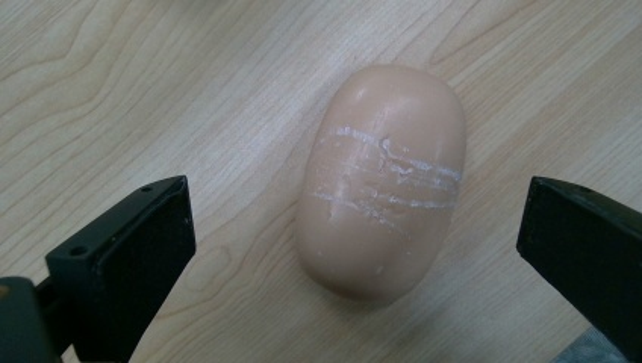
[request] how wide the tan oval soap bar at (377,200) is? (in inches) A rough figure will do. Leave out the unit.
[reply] 2
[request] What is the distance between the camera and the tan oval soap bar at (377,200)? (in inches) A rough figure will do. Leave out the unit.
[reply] 5
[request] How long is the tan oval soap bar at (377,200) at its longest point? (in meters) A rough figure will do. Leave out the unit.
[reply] 0.09
